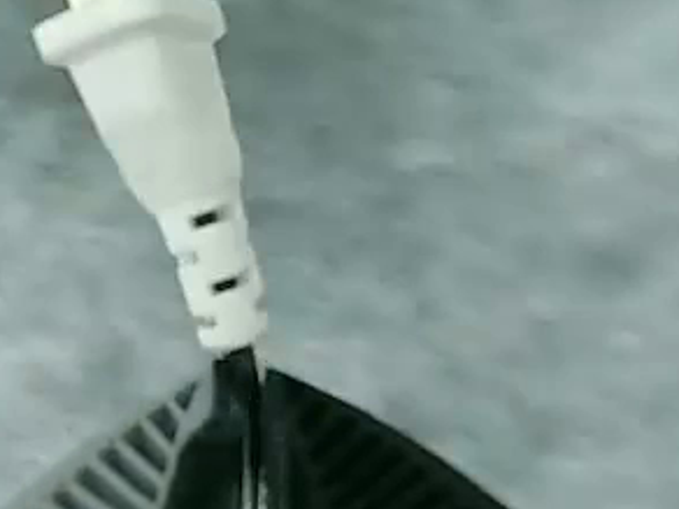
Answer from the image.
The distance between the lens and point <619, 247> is 142 millimeters.
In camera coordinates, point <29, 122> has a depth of 136 millimeters.
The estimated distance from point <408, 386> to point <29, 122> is 63 millimeters.
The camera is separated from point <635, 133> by 136 millimeters.
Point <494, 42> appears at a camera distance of 132 millimeters.
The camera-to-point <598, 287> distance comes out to 144 millimeters.
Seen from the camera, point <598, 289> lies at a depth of 144 millimeters.
